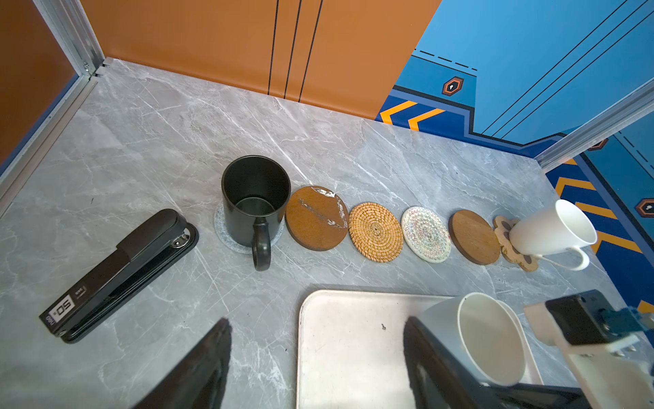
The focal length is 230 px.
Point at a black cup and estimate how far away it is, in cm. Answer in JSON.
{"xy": [255, 183], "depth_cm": 33.4}
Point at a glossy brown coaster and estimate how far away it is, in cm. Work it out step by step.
Pixel: (316, 210)
Edge pixels: (317, 186), (317, 250)
Apparent size = 250 − 186 = 64 px
Actual size ≈ 10.8 cm
Distance from the camera = focal length × actual size / apparent size = 230 × 10.8 / 64 = 38.8 cm
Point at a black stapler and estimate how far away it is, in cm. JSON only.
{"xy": [160, 242], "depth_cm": 26.2}
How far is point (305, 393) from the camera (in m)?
0.27
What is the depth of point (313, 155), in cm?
45.8
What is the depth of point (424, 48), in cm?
46.5
